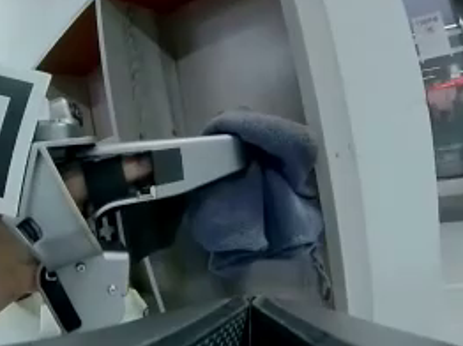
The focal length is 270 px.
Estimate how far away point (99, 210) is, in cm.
12.9
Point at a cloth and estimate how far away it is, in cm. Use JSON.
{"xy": [258, 214], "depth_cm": 18.7}
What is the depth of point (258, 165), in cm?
19.3
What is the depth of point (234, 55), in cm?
36.2
